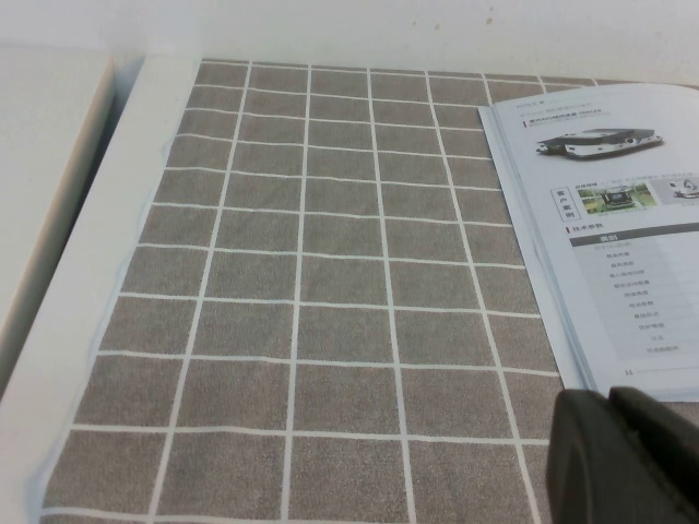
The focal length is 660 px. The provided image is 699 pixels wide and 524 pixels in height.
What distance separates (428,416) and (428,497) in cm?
4.0

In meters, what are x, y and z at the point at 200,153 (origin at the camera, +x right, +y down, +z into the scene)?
(-0.098, -0.080, 0.448)

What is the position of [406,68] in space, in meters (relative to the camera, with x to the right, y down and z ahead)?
(0.053, -0.177, 0.575)

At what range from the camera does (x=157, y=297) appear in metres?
0.342

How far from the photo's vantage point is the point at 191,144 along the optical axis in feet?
1.494

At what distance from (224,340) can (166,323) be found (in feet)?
0.102

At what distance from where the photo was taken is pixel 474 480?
10.83 inches

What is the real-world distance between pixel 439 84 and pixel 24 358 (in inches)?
15.48

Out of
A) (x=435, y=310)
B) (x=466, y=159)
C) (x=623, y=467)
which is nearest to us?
(x=623, y=467)

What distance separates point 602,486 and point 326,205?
34.2 centimetres

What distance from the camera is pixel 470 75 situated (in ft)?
1.883

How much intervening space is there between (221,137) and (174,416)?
23.9cm

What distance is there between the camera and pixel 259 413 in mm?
292

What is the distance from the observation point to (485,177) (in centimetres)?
45.5

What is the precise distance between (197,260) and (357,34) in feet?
0.928

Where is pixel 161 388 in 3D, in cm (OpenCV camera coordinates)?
(-8.3, 5.3, 29.8)

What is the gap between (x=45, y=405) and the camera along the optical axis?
0.287 meters

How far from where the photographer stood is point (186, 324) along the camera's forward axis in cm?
32.9

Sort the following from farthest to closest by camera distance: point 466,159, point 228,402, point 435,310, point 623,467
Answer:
1. point 466,159
2. point 435,310
3. point 228,402
4. point 623,467

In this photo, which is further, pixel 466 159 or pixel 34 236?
pixel 466 159

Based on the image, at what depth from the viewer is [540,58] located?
0.574m

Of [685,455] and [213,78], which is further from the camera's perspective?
[213,78]

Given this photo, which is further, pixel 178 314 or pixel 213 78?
pixel 213 78
